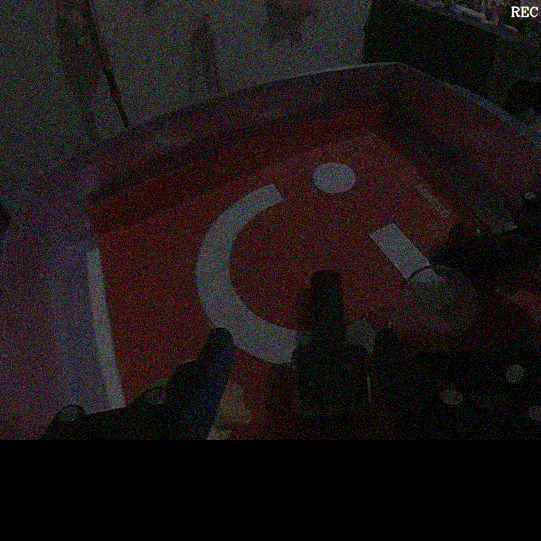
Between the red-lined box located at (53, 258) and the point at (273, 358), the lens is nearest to the point at (273, 358).
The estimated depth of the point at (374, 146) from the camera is 24.8 centimeters.
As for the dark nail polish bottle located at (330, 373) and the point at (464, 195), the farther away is the point at (464, 195).
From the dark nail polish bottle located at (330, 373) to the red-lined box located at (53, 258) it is 19.7 centimeters.
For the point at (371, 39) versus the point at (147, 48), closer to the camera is the point at (147, 48).
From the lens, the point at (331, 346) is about 12.3 centimeters away.
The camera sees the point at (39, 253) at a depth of 16.3 centimeters.
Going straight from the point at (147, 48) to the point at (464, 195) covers 115.4 centimeters.
